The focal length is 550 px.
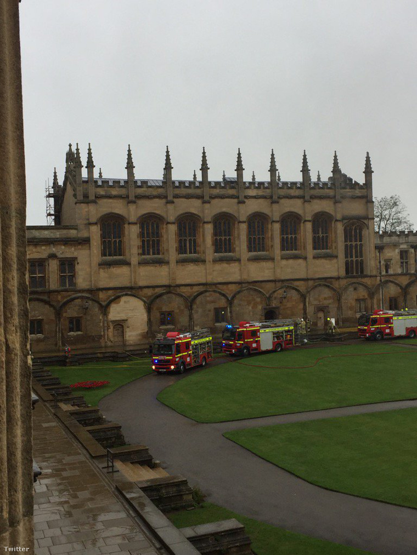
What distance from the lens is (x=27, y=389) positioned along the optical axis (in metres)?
4.69

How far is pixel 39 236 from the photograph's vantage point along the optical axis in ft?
146

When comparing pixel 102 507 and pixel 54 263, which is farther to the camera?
pixel 54 263

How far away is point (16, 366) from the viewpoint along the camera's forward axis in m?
4.61

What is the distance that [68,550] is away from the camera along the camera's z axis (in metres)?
10.6

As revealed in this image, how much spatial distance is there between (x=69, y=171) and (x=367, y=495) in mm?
42123

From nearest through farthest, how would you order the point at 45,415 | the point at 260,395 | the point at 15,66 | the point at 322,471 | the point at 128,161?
the point at 15,66 < the point at 322,471 < the point at 45,415 < the point at 260,395 < the point at 128,161

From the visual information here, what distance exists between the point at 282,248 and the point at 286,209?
147 inches

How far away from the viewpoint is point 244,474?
17047 mm

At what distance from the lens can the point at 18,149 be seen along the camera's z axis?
475cm

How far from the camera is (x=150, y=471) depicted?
17203mm

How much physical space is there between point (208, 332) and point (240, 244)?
42.9 ft

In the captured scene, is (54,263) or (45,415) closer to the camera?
(45,415)

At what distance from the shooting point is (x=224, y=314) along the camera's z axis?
49.5m

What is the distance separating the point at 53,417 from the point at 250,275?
30627mm

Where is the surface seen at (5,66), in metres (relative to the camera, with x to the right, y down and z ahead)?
(-1.74, -1.81, 4.68)

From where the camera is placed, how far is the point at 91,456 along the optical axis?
16.9 m

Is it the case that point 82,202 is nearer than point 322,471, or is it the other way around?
point 322,471

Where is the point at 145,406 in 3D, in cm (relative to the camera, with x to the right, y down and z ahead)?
(-309, 630, 2669)

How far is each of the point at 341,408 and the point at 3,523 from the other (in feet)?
72.6

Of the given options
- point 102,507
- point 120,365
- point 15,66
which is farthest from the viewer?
point 120,365

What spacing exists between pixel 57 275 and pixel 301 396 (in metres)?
24.9

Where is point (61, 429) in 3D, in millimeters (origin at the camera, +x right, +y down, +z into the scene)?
(-5397, 5589, 20156)
